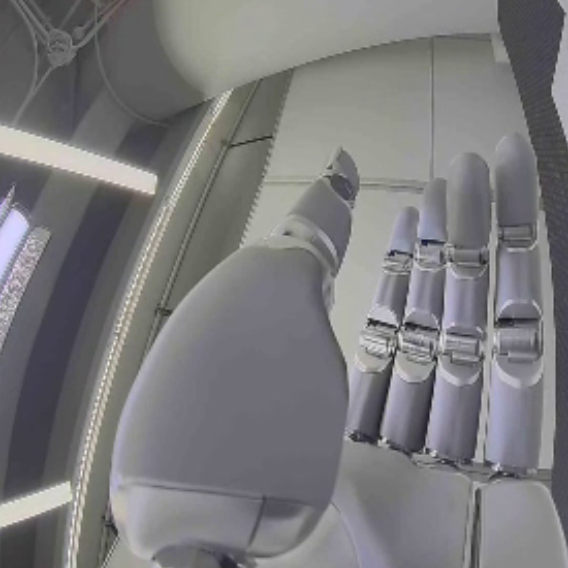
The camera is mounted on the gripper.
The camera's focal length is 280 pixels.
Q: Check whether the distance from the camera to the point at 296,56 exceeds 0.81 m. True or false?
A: True
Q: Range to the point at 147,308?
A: ~1.53 m
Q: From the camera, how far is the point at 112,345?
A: ~1.26 m
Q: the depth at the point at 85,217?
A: ~1.38 m
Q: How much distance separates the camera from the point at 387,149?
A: ~1.08 m
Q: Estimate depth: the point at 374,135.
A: ~1.13 m
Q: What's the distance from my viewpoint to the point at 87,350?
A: ~1.24 m
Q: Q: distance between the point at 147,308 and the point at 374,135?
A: ~1.40 m
